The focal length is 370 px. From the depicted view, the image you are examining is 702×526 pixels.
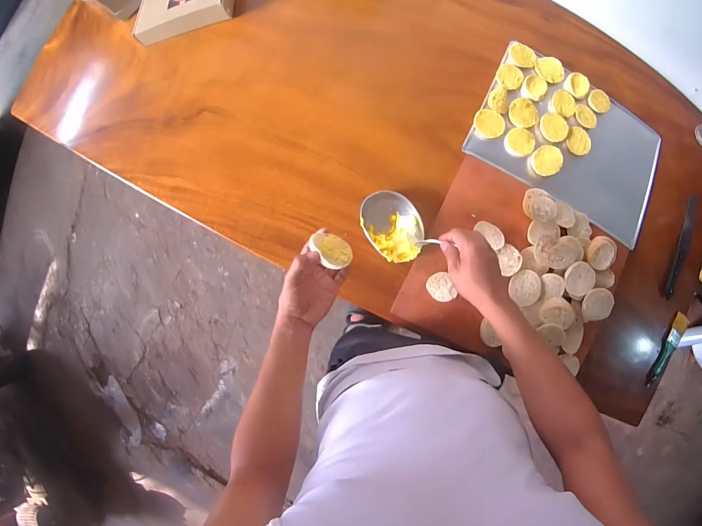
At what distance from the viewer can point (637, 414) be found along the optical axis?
0.634m

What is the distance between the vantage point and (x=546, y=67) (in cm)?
65.0

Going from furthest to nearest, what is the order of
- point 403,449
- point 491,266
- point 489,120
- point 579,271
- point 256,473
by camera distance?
point 489,120 → point 579,271 → point 491,266 → point 256,473 → point 403,449

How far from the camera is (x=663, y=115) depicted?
643 mm

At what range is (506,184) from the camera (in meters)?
0.655

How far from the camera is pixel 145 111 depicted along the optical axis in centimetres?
74.1

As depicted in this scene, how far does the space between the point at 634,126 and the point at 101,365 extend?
240.7cm

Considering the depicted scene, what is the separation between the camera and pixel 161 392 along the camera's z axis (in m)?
1.540

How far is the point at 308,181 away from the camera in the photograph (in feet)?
2.351

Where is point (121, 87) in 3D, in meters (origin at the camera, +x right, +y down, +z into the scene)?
(-0.620, -0.461, 0.750)

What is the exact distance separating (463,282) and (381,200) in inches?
10.28

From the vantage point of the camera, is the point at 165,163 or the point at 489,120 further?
the point at 165,163

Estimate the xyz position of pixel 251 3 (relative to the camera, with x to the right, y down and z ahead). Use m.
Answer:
(-0.272, -0.657, 0.739)

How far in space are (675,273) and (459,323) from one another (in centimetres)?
57.8

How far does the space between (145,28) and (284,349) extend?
0.850 metres

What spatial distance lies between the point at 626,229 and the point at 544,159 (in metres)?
0.257

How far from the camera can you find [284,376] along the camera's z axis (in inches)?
18.04

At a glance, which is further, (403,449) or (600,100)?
(600,100)

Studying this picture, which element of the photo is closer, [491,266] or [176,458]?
[491,266]

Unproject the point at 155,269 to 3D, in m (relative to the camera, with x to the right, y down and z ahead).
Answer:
(-0.934, 0.029, 1.564)

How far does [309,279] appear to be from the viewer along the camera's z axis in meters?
0.552

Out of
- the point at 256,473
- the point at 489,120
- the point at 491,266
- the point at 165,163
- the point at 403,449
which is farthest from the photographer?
the point at 165,163

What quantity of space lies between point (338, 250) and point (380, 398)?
0.223m
